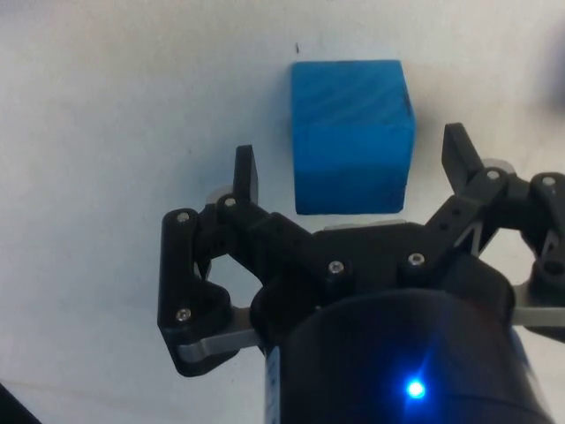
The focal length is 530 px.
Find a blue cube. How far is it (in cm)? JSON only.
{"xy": [354, 121], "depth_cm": 21.2}
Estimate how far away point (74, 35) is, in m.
0.24
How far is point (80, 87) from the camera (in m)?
0.26
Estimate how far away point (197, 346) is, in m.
0.15
